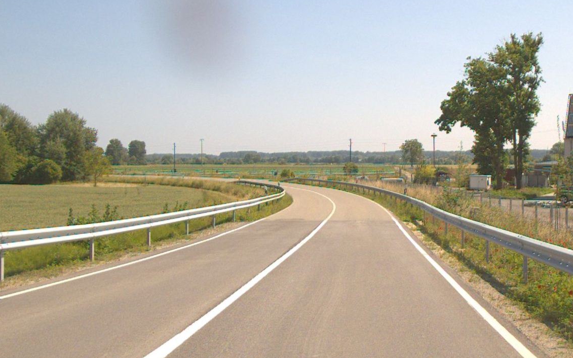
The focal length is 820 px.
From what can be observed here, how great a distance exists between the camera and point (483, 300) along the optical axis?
1115cm

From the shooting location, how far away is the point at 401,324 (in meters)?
9.09

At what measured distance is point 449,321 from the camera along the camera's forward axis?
9.31 meters

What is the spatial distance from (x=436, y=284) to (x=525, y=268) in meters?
1.66

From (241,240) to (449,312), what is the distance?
13.4m

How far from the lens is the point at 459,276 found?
1416cm

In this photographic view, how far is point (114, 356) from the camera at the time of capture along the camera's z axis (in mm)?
7329

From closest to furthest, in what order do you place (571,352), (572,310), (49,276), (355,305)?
1. (571,352)
2. (572,310)
3. (355,305)
4. (49,276)

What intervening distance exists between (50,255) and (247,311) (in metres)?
8.37

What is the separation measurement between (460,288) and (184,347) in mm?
5978

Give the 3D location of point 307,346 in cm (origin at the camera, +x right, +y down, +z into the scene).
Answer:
(21, 152, 781)

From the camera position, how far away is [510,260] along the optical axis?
52.5ft

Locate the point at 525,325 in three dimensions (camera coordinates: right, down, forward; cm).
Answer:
(275, 162, 927)

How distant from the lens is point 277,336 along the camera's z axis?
8.29 m

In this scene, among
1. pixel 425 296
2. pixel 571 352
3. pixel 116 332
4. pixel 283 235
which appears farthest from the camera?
pixel 283 235

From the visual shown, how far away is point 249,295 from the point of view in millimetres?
11334

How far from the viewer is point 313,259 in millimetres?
16955

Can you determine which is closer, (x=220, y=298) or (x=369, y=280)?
(x=220, y=298)

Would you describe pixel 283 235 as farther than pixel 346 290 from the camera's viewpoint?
Yes

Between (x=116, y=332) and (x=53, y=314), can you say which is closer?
(x=116, y=332)

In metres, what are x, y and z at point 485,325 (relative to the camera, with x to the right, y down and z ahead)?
(2.23, 1.57, 9.06)

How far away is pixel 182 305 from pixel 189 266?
5582 millimetres

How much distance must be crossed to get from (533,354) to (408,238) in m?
16.7
